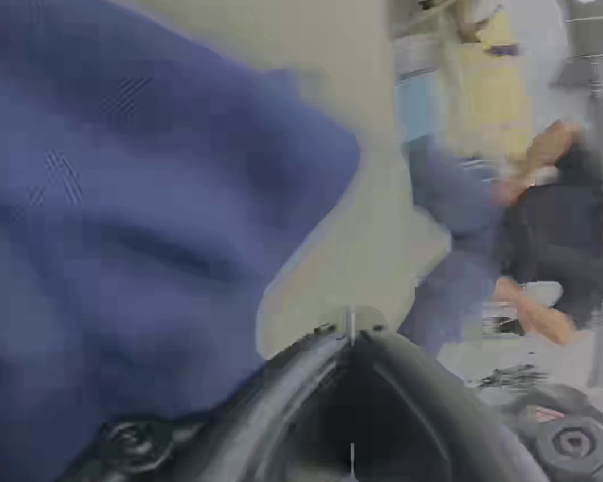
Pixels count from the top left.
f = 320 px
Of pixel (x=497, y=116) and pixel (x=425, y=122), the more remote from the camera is pixel (x=497, y=116).
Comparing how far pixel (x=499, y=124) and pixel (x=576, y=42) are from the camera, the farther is pixel (x=576, y=42).
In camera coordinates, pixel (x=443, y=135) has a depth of 2.03 m.
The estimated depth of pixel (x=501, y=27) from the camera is 3.45 m.
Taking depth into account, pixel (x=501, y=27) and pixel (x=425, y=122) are 3.52 m apart.
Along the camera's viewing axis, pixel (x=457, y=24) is 2.44 m out.
